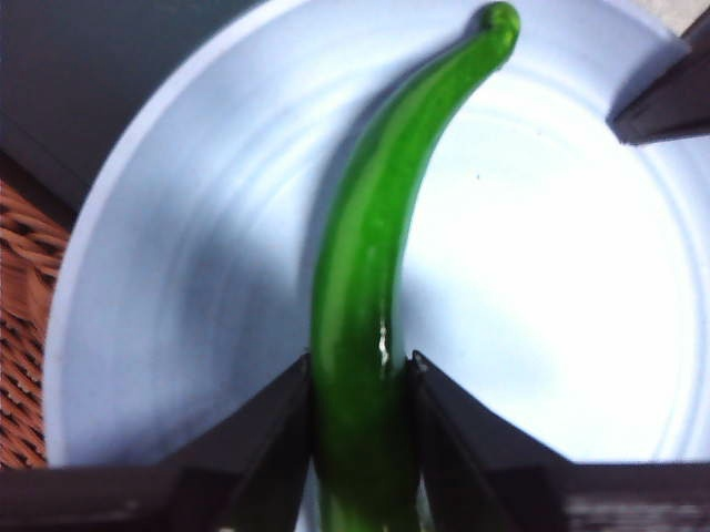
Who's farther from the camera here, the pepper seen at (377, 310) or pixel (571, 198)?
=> Pixel (571, 198).
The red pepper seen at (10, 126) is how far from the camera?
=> No red pepper in view.
